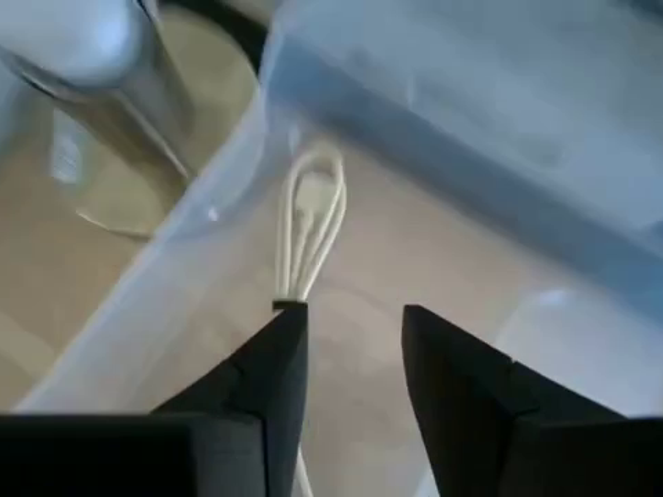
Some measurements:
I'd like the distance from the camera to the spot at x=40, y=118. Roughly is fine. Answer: 0.20m
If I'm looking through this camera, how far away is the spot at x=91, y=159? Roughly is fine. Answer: 0.19m
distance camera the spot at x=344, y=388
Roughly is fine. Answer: 0.19m
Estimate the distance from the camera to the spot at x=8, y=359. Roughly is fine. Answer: 0.18m
